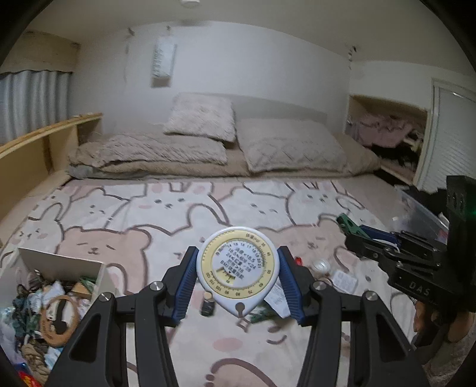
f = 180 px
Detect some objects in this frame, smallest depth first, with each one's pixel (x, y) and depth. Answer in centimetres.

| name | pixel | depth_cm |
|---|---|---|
| folded beige blanket | [131, 147] | 72.0 |
| beige pillow | [209, 116] | 90.0 |
| beige pillow | [266, 144] | 91.0 |
| beige pillow | [361, 160] | 100.9 |

